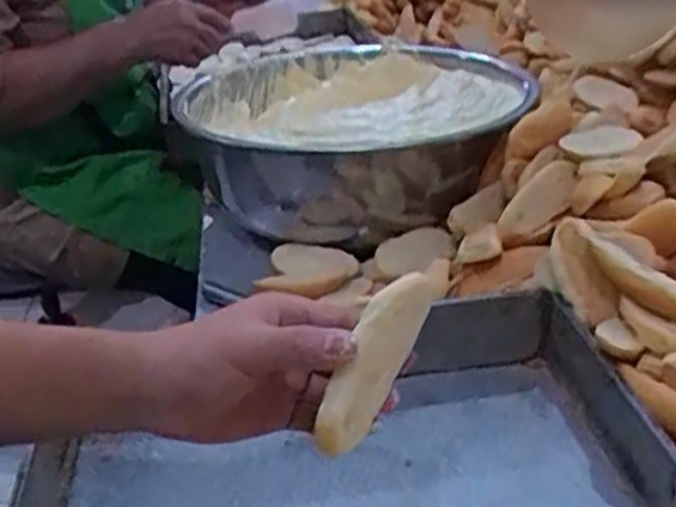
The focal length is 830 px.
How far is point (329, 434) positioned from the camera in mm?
397

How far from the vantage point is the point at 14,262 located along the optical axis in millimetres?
1099

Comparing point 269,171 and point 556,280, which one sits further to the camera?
point 269,171

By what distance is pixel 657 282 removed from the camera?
547 mm

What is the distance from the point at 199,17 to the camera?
3.350ft

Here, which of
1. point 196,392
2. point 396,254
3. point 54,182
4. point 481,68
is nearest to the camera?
point 196,392

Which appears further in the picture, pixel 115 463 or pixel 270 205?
pixel 270 205

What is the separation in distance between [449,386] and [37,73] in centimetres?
73.3

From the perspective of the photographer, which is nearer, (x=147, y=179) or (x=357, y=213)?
(x=357, y=213)

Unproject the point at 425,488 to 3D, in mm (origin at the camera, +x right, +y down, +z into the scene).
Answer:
(56, 151, 534)

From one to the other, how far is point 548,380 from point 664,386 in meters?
0.113

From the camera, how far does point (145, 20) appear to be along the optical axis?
1063 mm

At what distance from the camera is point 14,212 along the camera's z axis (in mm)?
1086

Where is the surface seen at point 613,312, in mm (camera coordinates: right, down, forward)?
(187, 40, 569)

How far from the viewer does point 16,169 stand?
3.541 feet

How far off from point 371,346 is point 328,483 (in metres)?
0.172

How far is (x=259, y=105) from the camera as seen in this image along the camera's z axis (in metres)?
0.991

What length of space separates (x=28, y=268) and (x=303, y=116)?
1.704 ft

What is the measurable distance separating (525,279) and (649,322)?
4.68 inches

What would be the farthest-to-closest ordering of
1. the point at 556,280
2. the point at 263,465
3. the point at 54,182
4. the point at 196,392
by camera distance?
the point at 54,182 → the point at 556,280 → the point at 263,465 → the point at 196,392

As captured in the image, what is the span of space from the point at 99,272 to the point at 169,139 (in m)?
0.199

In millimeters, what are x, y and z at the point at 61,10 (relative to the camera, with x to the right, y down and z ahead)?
(-340, -300, 1007)

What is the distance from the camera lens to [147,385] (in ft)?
1.377
